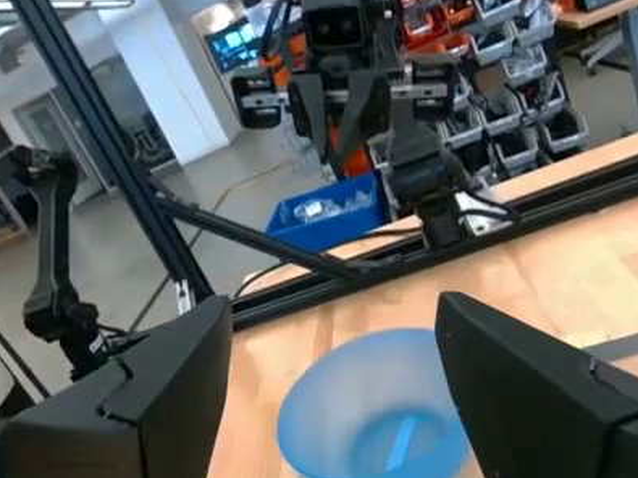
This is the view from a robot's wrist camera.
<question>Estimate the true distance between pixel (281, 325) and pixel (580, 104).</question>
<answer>Close to 334 centimetres.</answer>
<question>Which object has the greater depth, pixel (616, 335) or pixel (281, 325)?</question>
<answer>The farther one is pixel (281, 325).</answer>
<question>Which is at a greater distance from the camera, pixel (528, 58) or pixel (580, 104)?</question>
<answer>It's pixel (580, 104).</answer>
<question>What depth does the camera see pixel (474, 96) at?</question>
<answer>It's roughly 227 centimetres from the lens.</answer>
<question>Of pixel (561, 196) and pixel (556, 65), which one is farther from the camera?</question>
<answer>Pixel (556, 65) lies farther out.</answer>
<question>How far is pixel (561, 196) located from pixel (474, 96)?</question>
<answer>Roughly 168 centimetres.</answer>
